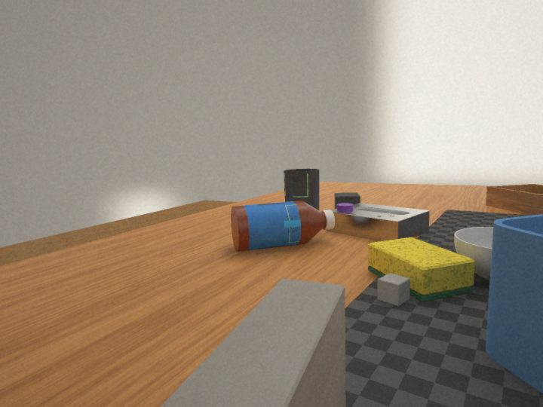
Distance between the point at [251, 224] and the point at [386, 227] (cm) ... 20
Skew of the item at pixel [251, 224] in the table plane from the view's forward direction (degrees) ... 75
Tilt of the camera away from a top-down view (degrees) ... 80
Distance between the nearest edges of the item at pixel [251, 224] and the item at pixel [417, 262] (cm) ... 11
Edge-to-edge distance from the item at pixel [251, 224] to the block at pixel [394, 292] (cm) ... 17
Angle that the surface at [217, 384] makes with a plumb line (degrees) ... 90
